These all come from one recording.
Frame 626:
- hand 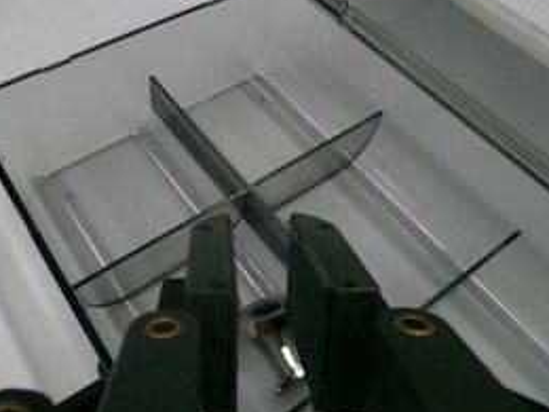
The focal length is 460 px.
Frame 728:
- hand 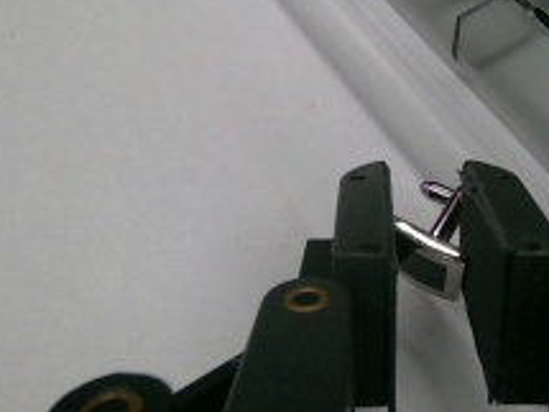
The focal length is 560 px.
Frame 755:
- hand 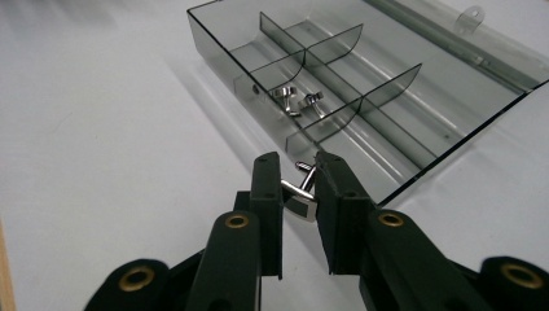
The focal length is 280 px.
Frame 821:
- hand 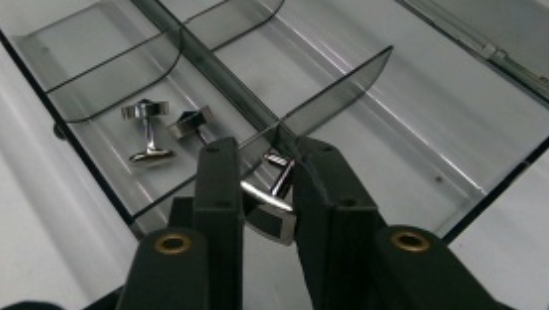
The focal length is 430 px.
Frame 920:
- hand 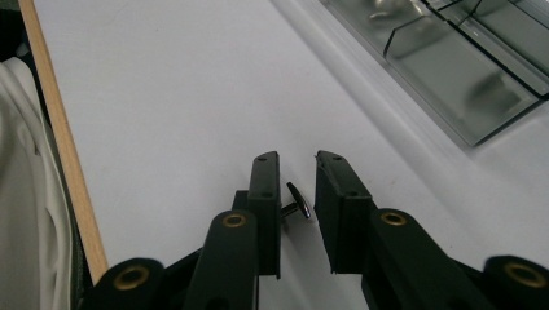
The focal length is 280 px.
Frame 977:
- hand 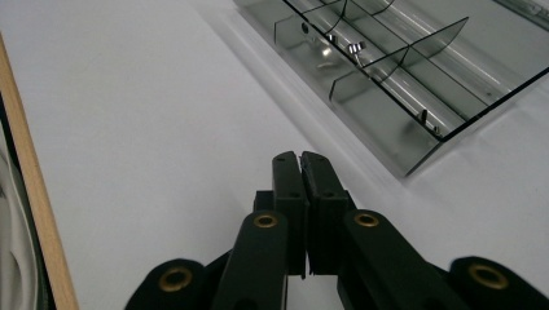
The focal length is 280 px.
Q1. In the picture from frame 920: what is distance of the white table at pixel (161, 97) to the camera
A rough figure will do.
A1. about 15 cm

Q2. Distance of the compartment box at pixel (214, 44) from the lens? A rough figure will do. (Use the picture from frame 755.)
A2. about 18 cm

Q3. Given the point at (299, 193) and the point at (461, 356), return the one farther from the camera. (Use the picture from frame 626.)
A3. the point at (299, 193)

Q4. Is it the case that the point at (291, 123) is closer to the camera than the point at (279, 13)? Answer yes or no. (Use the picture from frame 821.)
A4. yes

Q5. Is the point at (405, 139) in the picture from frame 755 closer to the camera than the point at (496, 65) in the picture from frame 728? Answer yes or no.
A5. no

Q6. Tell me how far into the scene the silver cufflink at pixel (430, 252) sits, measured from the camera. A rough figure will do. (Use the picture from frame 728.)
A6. about 9 cm

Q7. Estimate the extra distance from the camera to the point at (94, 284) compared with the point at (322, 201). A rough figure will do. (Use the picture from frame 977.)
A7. about 5 cm

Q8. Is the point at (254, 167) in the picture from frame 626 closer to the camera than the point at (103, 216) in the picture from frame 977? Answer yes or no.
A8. no

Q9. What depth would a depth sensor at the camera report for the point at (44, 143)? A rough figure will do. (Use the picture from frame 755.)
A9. about 19 cm

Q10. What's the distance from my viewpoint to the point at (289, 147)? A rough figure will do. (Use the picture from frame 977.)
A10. about 16 cm

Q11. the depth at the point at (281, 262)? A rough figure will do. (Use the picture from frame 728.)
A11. about 13 cm

